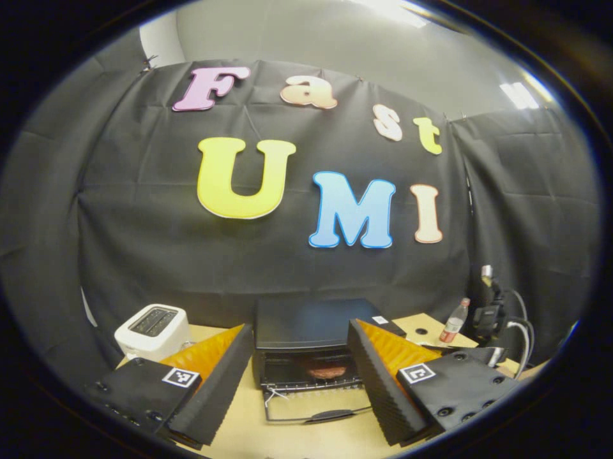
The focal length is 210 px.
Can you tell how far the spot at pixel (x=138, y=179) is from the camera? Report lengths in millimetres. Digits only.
519

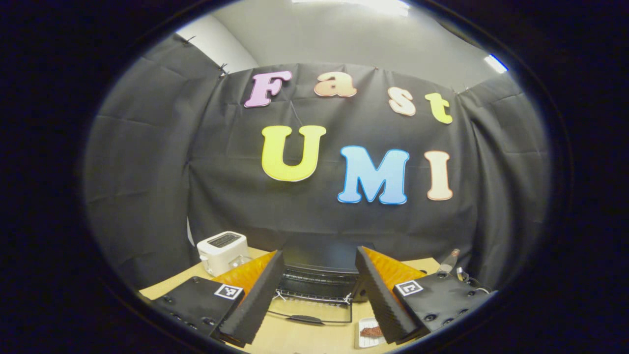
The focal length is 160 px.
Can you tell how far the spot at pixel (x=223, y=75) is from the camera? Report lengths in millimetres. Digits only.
827

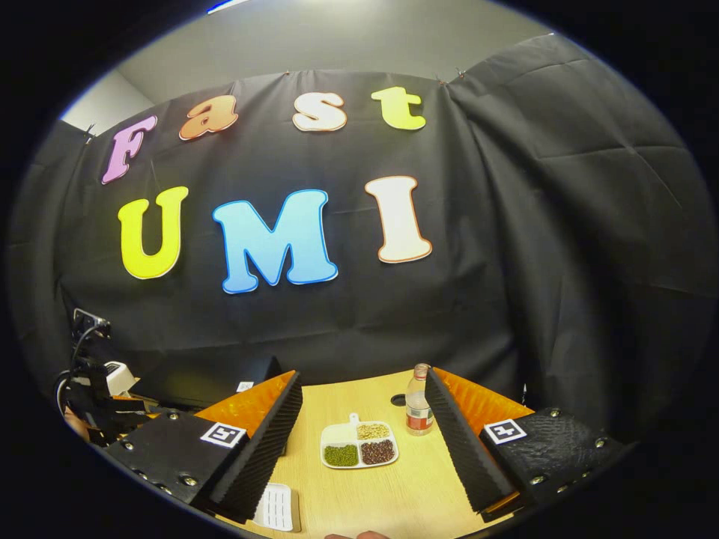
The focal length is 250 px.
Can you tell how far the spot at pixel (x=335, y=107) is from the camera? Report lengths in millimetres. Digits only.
651

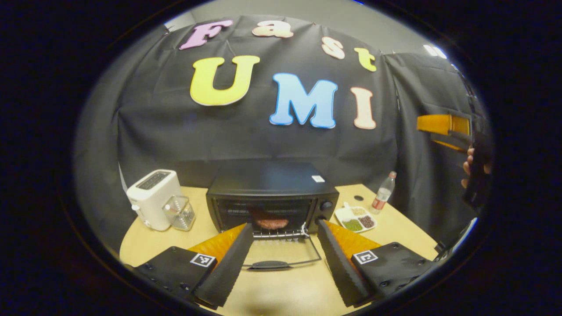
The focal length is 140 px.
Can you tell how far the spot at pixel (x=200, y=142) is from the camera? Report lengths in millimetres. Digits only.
572

